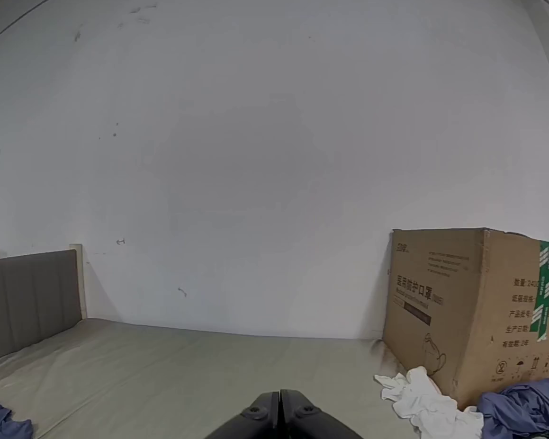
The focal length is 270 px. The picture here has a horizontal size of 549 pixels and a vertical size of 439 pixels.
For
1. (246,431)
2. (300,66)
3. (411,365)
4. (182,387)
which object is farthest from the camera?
(300,66)

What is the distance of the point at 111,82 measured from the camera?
1.240 meters

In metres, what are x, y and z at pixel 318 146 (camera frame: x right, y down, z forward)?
(0.187, -0.325, 1.153)

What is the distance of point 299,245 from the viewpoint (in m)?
1.131

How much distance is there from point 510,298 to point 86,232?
5.665 feet

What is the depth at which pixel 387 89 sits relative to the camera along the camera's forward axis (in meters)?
1.150

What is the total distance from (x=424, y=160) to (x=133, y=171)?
4.455ft

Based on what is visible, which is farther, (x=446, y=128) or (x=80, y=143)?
(x=80, y=143)

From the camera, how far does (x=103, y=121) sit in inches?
48.26

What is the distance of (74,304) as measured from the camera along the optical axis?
1060mm

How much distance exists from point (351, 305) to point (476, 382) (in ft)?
2.166

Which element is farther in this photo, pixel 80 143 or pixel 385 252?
pixel 80 143

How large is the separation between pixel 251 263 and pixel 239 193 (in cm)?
30.4

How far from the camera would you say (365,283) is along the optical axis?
3.624 ft

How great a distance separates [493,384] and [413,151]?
3.271 ft

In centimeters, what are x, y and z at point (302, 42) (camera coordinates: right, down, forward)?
(12.9, -90.0, 119.2)

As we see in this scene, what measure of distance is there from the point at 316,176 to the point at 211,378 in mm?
877

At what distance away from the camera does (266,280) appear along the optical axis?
1.128 meters

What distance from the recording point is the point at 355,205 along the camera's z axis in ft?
3.703

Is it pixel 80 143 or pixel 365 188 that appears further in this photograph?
pixel 80 143

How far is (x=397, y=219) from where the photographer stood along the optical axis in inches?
43.86

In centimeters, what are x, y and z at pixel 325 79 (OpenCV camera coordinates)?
(22.8, -66.9, 117.0)

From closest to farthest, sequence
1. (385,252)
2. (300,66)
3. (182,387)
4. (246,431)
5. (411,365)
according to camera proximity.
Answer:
(246,431), (182,387), (411,365), (385,252), (300,66)
